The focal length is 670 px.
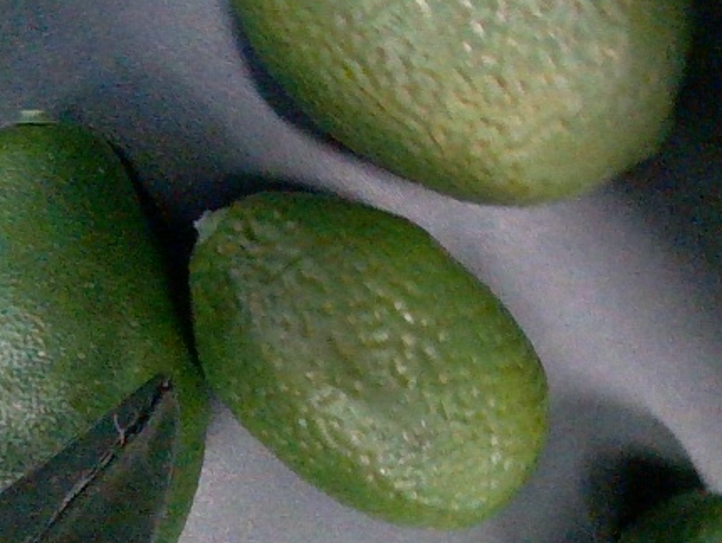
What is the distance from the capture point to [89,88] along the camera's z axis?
141mm

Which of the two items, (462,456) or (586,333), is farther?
(586,333)

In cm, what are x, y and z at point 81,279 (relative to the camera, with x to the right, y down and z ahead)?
(-4.8, 0.1, 11.8)

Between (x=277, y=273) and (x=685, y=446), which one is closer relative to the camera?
(x=277, y=273)

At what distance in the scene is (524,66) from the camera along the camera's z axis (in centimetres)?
9.2

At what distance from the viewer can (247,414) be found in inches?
4.67

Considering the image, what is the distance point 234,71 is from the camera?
14.2cm

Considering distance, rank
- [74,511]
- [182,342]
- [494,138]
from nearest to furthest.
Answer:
[74,511], [494,138], [182,342]

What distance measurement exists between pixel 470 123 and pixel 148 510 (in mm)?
70

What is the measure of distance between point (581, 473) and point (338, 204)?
4.14 inches

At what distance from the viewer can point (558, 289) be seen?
0.528 ft

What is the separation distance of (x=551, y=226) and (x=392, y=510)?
0.077 m

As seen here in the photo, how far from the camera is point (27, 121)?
0.140m

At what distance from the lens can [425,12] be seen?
9.0 cm

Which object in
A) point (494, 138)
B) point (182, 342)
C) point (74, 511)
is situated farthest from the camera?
point (182, 342)

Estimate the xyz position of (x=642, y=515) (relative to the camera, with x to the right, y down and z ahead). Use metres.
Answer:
(0.069, 0.060, 0.162)

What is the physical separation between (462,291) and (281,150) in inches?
2.20

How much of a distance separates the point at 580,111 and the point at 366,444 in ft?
0.203

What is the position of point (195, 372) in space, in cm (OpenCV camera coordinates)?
(-3.3, 2.0, 13.5)

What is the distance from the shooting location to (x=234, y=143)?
0.146m

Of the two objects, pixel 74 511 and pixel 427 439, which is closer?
pixel 74 511

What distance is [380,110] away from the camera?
0.328 feet

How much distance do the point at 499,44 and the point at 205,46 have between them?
2.89 inches
